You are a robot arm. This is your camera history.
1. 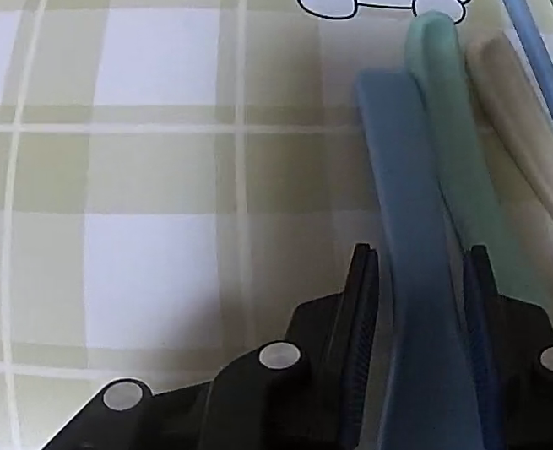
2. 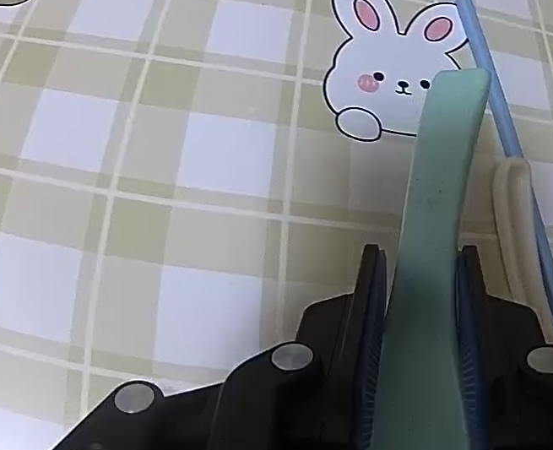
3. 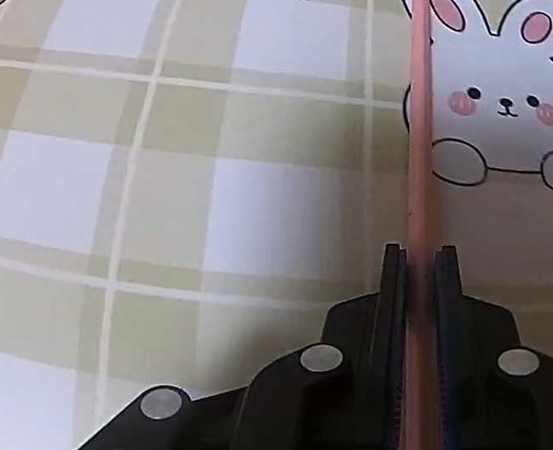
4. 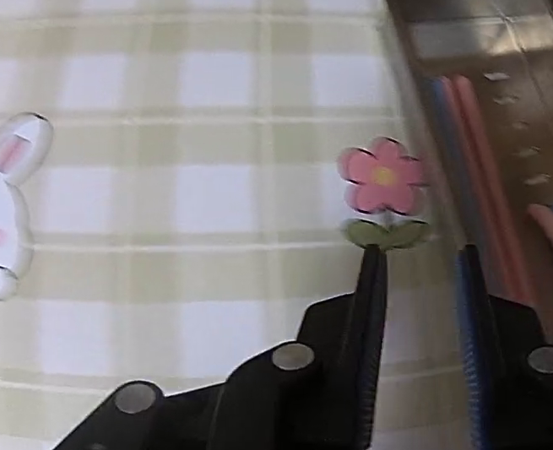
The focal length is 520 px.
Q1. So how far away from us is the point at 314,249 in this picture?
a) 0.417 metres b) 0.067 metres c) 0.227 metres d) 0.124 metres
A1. c)

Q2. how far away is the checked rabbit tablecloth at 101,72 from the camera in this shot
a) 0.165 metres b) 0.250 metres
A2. b)

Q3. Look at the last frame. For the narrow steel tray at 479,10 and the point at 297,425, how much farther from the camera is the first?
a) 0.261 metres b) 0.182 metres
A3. b)

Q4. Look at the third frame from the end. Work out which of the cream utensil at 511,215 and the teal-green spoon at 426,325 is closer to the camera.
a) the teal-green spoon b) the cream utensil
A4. a)

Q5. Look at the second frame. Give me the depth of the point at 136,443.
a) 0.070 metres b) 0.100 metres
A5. a)

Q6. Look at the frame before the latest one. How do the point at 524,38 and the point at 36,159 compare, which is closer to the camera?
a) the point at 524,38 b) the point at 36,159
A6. b)

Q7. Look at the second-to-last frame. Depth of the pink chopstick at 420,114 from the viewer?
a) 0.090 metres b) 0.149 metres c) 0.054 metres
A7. b)

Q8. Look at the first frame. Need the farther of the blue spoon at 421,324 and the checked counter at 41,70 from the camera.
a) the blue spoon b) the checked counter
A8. b)

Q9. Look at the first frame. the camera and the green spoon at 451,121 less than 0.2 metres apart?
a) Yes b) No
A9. a)

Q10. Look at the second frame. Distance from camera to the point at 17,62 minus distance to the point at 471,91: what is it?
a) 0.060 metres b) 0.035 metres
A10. a)

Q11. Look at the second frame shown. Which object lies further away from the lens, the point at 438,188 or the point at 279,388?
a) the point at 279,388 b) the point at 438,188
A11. b)

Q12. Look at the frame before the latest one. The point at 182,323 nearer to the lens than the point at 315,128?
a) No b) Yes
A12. b)

